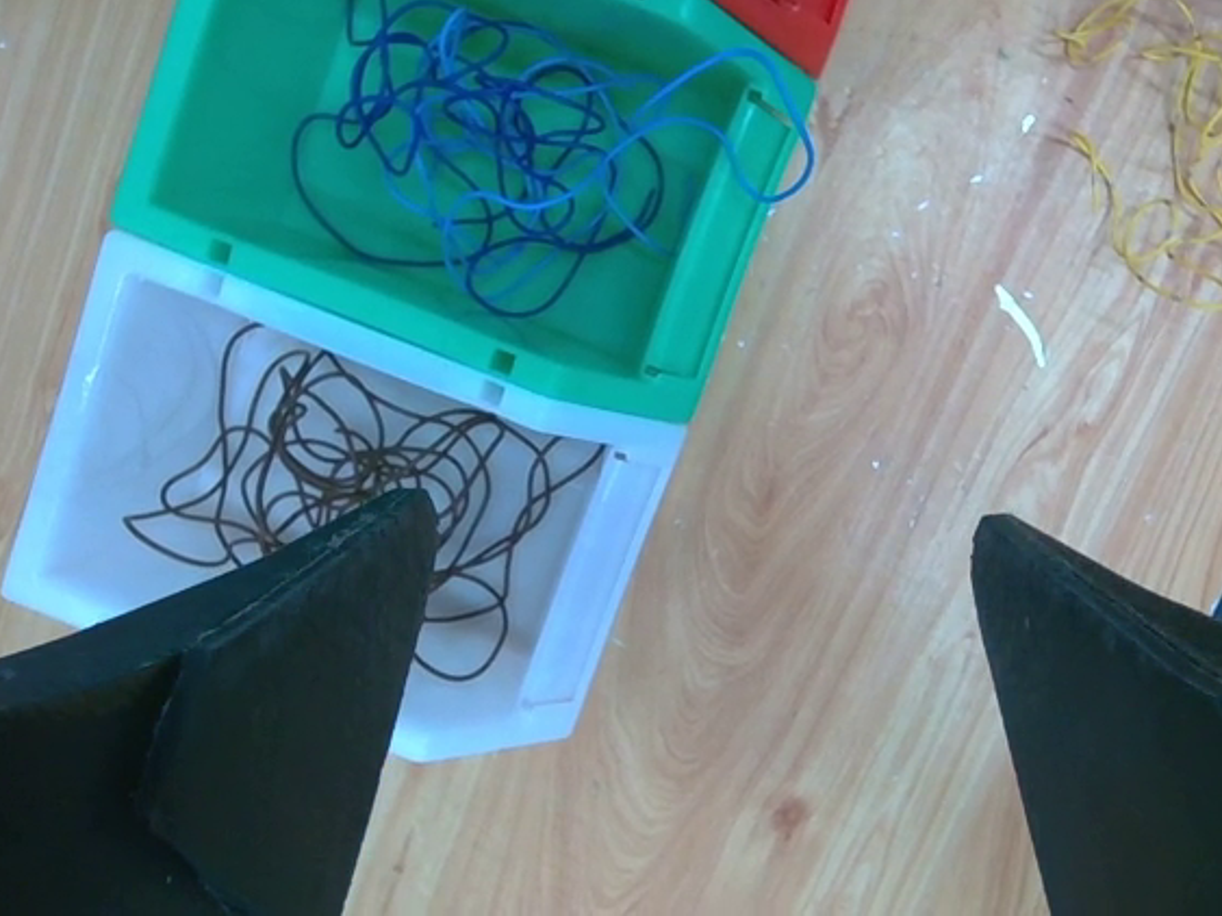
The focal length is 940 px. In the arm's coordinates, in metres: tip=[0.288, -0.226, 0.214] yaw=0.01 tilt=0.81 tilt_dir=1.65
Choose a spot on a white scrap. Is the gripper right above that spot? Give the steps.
White scrap: pixel (1003, 298)
Spot straight below the gripper: (745, 419)
Gap right in the picture ≈ 0.093 m
Gap up in the picture ≈ 0.047 m
Picture right, in the arm's axes = (cos(yaw), sin(yaw)) = (cos(0.01), sin(0.01)) = (1.000, 0.010)
Picture up, in the arm's axes = (-sin(yaw), cos(yaw)) = (-0.010, 1.000)
Move = gap right × picture right + gap up × picture up = 0.093 × (1.000, 0.010) + 0.047 × (-0.010, 1.000) = (0.093, 0.048) m
Goal = tip + move = (0.288, -0.226) + (0.093, 0.048) = (0.381, -0.178) m
Distance to move = √(0.093² + 0.048²) = 0.105 m
Lined up (within 0.02 m)? 0.105 ≥ 0.02, so no
